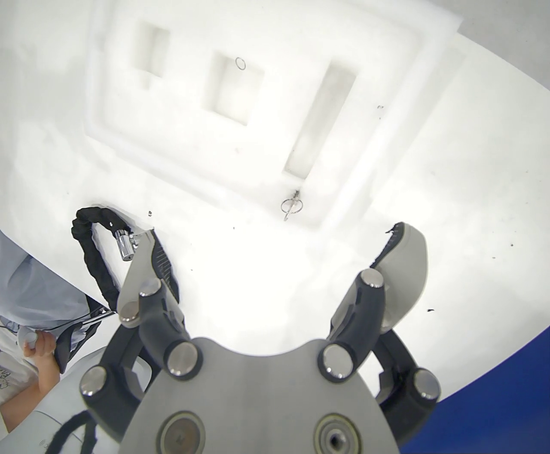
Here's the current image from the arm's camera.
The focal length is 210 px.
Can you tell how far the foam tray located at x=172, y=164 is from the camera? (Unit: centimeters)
Approx. 22.3 centimeters.
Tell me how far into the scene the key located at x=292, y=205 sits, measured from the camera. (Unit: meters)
Approx. 0.200 meters.
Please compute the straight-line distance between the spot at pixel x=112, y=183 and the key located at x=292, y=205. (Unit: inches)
Approx. 10.6 inches.
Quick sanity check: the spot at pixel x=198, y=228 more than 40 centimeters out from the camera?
Nope.
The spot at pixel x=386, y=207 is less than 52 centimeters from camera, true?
Yep.
